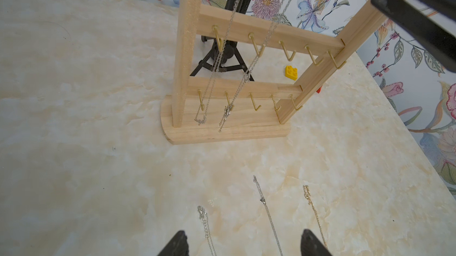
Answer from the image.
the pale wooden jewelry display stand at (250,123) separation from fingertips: 26.7 cm.
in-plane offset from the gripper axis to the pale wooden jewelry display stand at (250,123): Right: 1.0 cm, then down: 4.8 cm.
